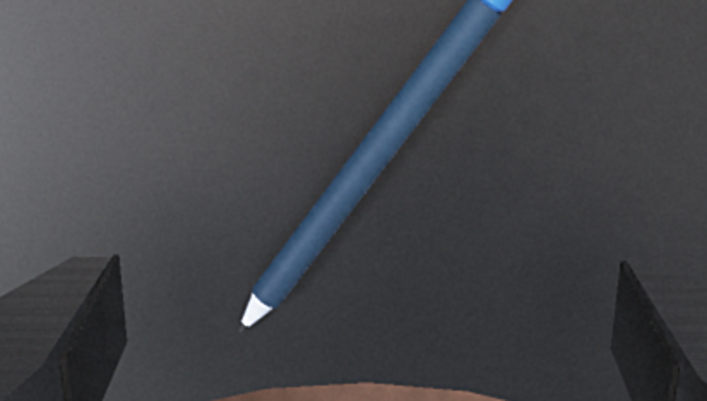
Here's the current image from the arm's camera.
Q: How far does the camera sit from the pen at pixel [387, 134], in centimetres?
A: That's 21.8 cm.
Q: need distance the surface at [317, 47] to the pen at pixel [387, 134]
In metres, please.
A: Straight line: 0.026 m.
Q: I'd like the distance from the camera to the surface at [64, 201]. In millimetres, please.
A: Estimated at 235 mm.
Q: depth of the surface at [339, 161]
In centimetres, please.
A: 22.9 cm or so.
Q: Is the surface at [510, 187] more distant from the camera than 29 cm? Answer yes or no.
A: No.
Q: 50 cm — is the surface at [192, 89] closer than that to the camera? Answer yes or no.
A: Yes.
